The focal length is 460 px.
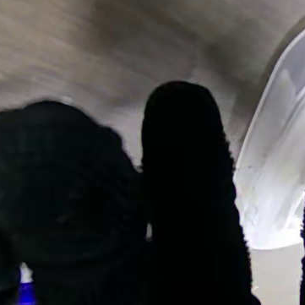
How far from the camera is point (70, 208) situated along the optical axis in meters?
0.053

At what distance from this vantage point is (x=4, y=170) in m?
0.054

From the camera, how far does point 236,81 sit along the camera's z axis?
118 millimetres

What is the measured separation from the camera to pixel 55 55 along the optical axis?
97mm

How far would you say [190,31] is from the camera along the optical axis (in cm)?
9.9

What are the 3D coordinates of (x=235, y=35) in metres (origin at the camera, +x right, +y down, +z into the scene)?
(0.019, -0.026, 0.104)

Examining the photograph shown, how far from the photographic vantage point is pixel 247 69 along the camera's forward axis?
115mm

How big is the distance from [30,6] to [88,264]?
0.051m

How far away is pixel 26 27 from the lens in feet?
0.294

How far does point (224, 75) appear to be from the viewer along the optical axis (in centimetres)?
11.5

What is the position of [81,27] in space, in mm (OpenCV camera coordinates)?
(-13, -24, 92)

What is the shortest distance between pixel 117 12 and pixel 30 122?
0.044 meters

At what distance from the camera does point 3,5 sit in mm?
84

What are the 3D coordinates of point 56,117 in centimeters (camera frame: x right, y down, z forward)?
(-1.1, -0.4, 5.5)
